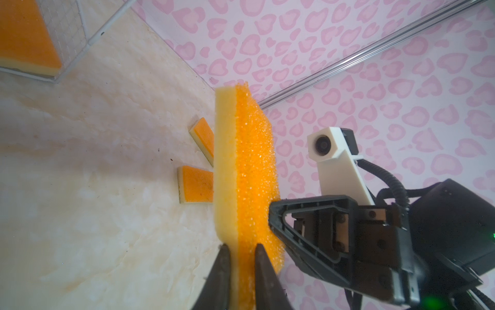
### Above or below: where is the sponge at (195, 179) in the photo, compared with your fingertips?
above

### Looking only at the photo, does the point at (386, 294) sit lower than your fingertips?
yes

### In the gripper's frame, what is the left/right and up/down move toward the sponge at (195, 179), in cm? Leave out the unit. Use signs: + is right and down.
-9.1, 11.4

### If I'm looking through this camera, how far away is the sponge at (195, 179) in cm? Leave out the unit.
35.8

